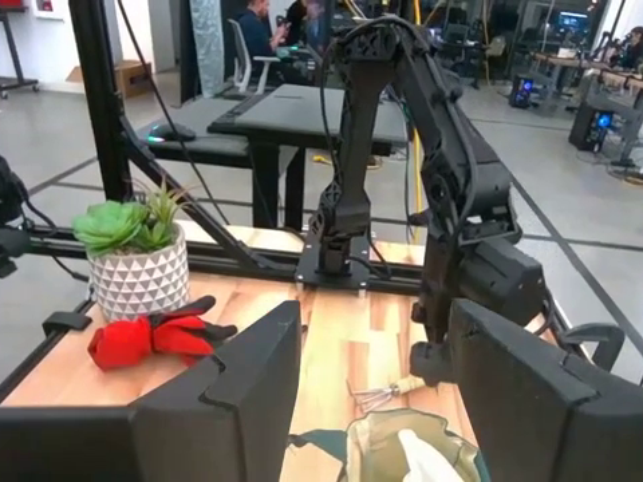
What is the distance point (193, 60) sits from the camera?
194.17 inches

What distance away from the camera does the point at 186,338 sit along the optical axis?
1.806ft

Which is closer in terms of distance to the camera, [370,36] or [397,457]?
[397,457]

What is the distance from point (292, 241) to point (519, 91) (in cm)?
614.2

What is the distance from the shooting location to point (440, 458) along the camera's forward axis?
32.3 cm

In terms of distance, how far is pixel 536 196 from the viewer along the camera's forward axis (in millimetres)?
3489

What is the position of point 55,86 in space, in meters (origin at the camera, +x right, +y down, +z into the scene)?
(-3.192, -1.863, 5.310)

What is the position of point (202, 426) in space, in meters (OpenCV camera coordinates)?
(-0.012, 0.019, 0.045)

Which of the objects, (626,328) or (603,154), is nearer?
(626,328)

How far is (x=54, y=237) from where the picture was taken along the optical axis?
2.709 ft

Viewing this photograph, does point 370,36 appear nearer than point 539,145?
Yes

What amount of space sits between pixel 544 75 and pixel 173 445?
6.86m

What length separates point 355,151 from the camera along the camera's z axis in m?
0.63

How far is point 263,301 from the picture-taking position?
2.338 ft

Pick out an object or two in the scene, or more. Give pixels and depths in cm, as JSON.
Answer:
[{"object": "plant", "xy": [138, 255], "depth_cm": 58.0}]

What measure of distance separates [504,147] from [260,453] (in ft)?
16.80

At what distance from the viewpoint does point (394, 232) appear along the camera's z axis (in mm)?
2799

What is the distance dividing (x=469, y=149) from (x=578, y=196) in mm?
3709
